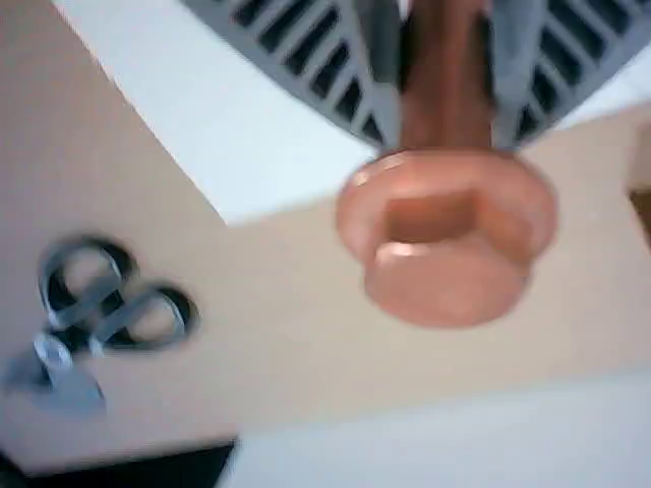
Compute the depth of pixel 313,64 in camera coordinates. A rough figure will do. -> 3 inches.
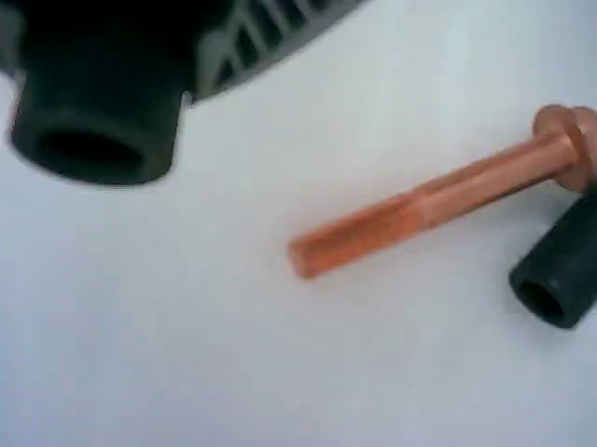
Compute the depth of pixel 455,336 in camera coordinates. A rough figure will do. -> 7 inches.
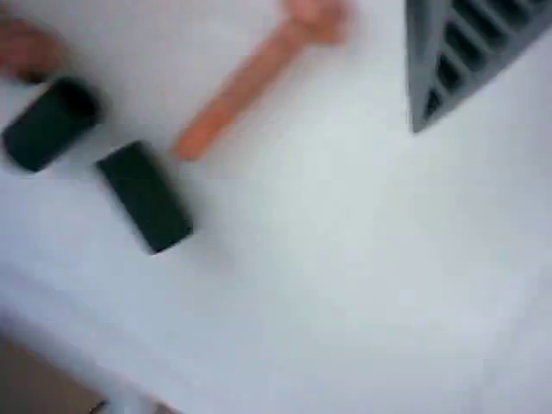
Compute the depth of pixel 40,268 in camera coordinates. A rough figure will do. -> 7 inches.
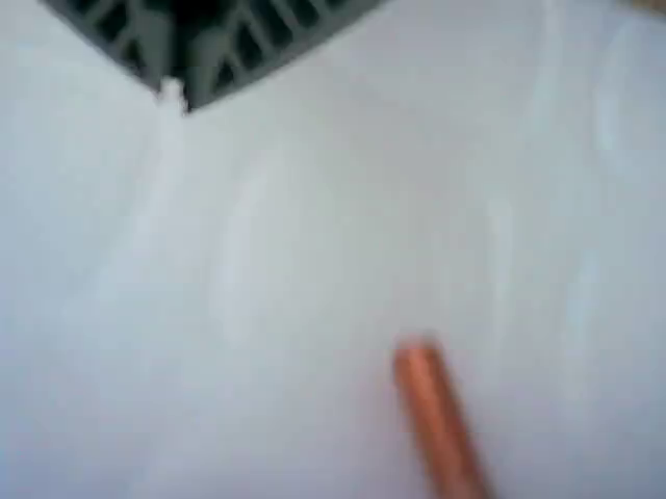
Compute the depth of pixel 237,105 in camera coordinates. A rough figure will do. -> 7 inches.
